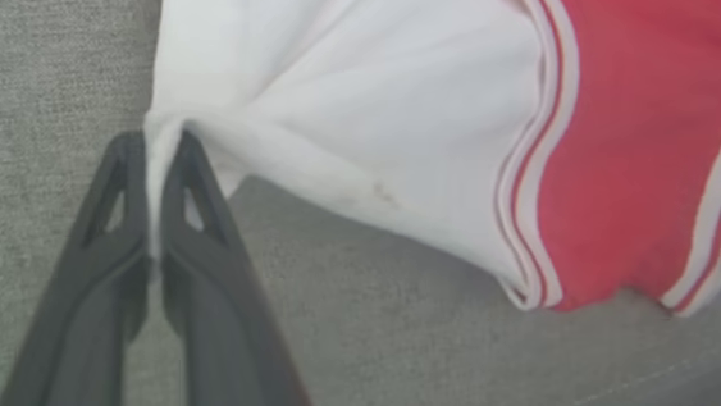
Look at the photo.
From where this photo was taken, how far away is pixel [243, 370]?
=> 66 mm
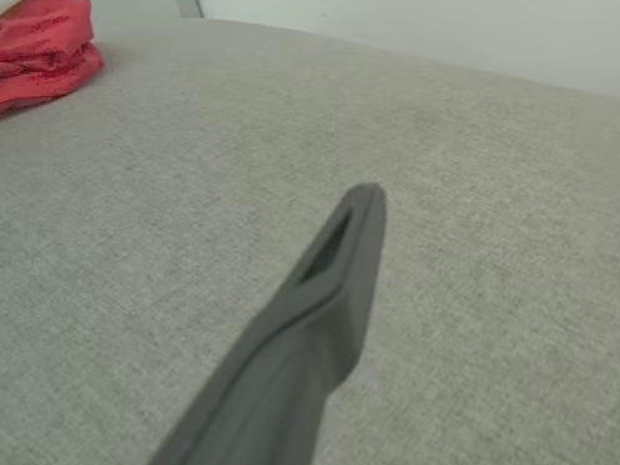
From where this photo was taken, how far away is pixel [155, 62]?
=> 469 mm
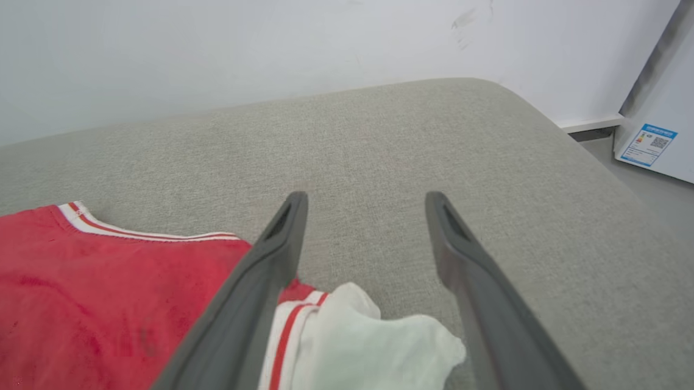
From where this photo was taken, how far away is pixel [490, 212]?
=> 237 mm
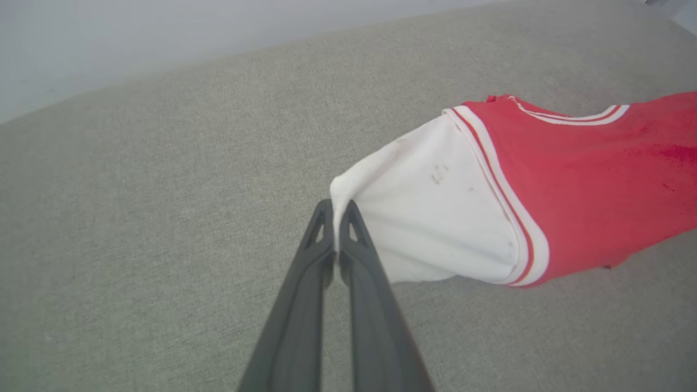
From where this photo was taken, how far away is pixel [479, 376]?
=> 168 mm
